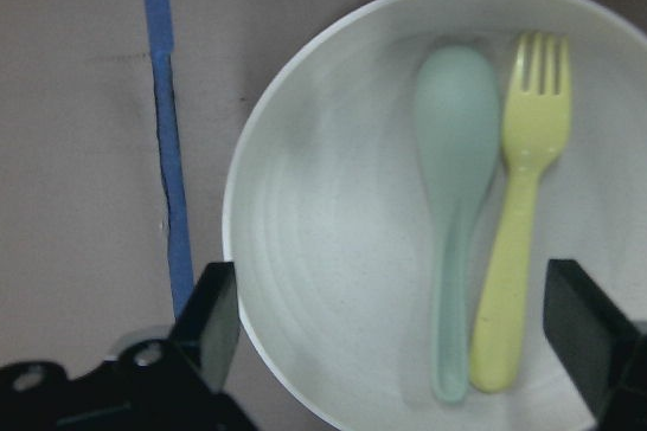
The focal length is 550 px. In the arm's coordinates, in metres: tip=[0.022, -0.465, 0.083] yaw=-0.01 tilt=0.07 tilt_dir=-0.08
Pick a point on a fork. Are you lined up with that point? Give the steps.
Fork: at (519, 219)
Where the gripper would land: (368, 192)
Error right in the image: about 0.062 m
Error up in the image: about -0.008 m
Image right, in the arm's axes = (cos(yaw), sin(yaw)) = (cos(-0.01), sin(-0.01)) = (1.000, -0.010)
Image up, in the arm's axes = (-sin(yaw), cos(yaw)) = (0.010, 1.000)
Move = error right * image right + error up * image up = 0.062 * (1.000, -0.010) + (-0.008) * (0.010, 1.000) = (0.062, -0.009) m
Goal = tip + move = (0.022, -0.465) + (0.062, -0.009) = (0.084, -0.474) m
Distance to move = sqrt(0.062^2 + (-0.009)^2) = 0.063 m
Lined up (within 0.02 m)? 0.063 >= 0.02, so no
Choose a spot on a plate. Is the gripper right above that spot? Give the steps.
Plate: at (331, 255)
Where the gripper would land: (368, 192)
Error right in the image: about -0.017 m
Error up in the image: about -0.027 m
Image right, in the arm's axes = (cos(yaw), sin(yaw)) = (cos(-0.01), sin(-0.01)) = (1.000, -0.010)
Image up, in the arm's axes = (-sin(yaw), cos(yaw)) = (0.010, 1.000)
Move = error right * image right + error up * image up = -0.017 * (1.000, -0.010) + (-0.027) * (0.010, 1.000) = (-0.017, -0.027) m
Goal = tip + move = (0.022, -0.465) + (-0.017, -0.027) = (0.005, -0.492) m
Distance to move = sqrt((-0.017)^2 + (-0.027)^2) = 0.032 m
Lined up (within 0.02 m)? 0.032 >= 0.02, so no
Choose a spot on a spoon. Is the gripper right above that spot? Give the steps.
Spoon: at (454, 171)
Where the gripper would land: (368, 192)
Error right in the image: about 0.035 m
Error up in the image: about 0.012 m
Image right, in the arm's axes = (cos(yaw), sin(yaw)) = (cos(-0.01), sin(-0.01)) = (1.000, -0.010)
Image up, in the arm's axes = (-sin(yaw), cos(yaw)) = (0.010, 1.000)
Move = error right * image right + error up * image up = 0.035 * (1.000, -0.010) + 0.012 * (0.010, 1.000) = (0.035, 0.012) m
Goal = tip + move = (0.022, -0.465) + (0.035, 0.012) = (0.057, -0.453) m
Distance to move = sqrt(0.035^2 + 0.012^2) = 0.037 m
Lined up (within 0.02 m)? 0.037 >= 0.02, so no
